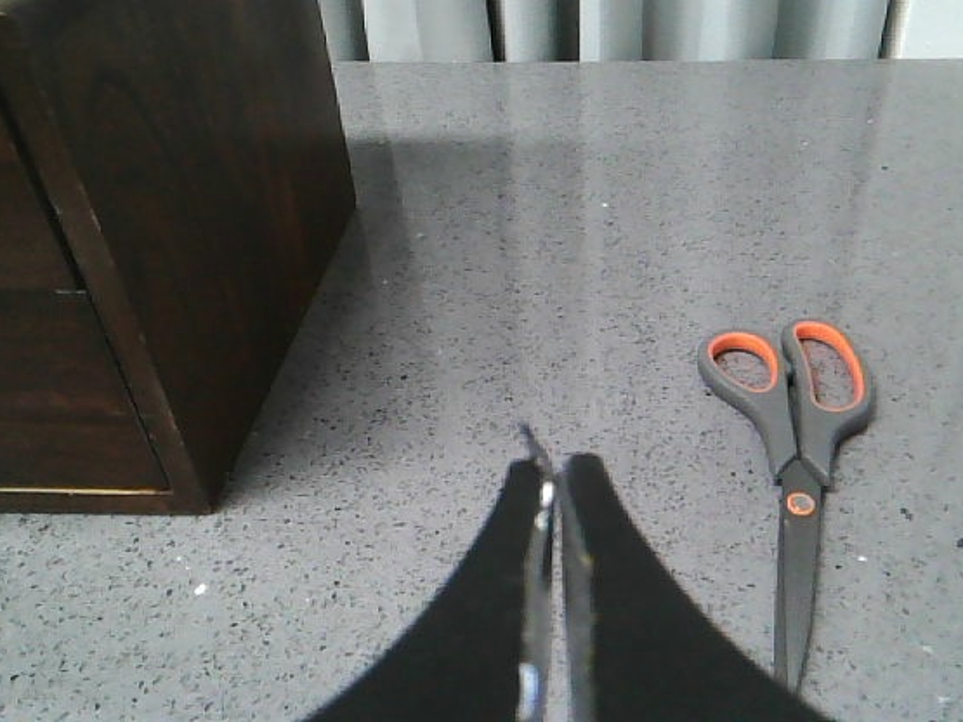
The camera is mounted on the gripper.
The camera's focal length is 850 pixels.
Distance of the scissors near column 795, row 445 from the lens in m? No need to be exact. Answer in a sentence.
Answer:
The camera's distance to the scissors near column 795, row 445 comes out to 0.36 m.
How far must the arm move sideways so the gripper is aligned with the scissors near column 795, row 445 in m? No need to be exact. Answer in a sentence.
Answer:
Laterally, the scissors near column 795, row 445 lie away from the gripper tips by 0.10 m right.
